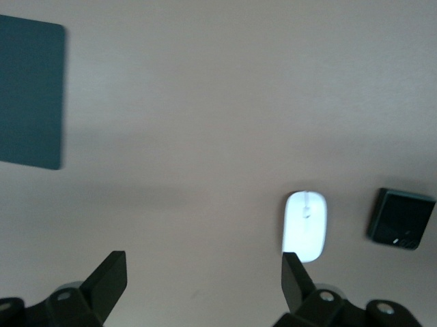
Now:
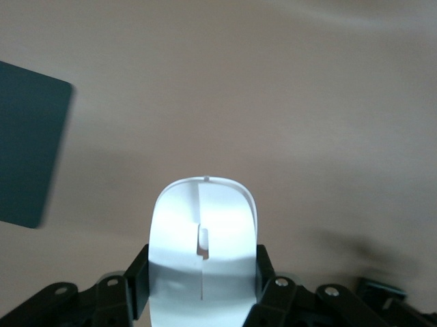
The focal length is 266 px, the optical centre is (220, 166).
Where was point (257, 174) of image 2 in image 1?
[256, 89]
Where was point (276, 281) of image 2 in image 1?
on the gripper
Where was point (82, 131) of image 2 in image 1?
[82, 70]
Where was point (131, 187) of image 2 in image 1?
[135, 119]
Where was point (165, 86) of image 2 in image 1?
[151, 11]
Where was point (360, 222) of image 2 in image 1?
[376, 127]
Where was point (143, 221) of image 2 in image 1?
[152, 151]
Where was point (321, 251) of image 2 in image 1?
[336, 162]
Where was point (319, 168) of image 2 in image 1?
[323, 73]
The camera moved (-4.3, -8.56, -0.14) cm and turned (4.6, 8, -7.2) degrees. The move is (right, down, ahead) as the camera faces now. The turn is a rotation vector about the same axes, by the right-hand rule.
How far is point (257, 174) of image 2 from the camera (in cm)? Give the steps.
Match in image 1: (256, 89)
Lens distortion: small
With the camera's turn undone = (256, 89) rotated by (-4.6, -8, 7.2) degrees = (226, 115)
Disparity in y = 115 - 174 = -59 px
Pixels from centre = 115 - 166 = -51 px
Depth = (focal length * move down - pixels from centre * move ahead) / disparity = (266 * (-8.56) - (-51) * (-0.14)) / (-59) = (-2276.96 - 7.14) / (-59) = -2284.1 / (-59) = 38.7 cm
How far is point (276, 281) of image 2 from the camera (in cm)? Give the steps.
Match in image 1: it moves with the camera, so can't triangulate
Estimated depth: about 11.5 cm
